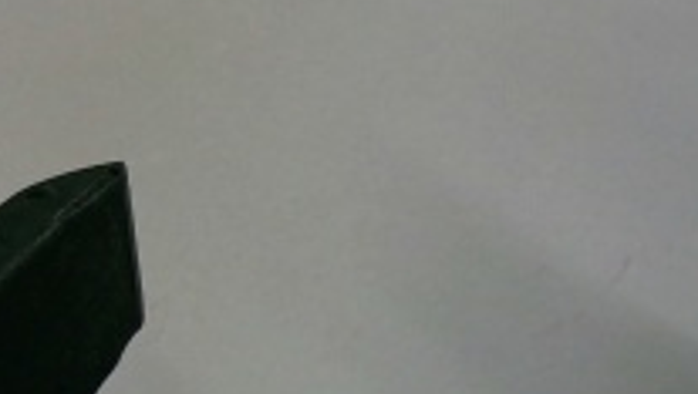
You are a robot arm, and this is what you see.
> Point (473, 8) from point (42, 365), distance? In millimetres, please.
~158 millimeters
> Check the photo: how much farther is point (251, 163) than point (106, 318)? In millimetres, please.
~111 millimeters
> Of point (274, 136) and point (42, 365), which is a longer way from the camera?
point (274, 136)
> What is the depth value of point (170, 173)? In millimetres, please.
~202 millimeters
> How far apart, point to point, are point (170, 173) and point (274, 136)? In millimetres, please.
~30 millimeters
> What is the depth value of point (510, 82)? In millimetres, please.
~183 millimeters
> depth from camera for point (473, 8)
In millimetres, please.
~201 millimeters
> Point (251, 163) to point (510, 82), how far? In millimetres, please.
~70 millimeters
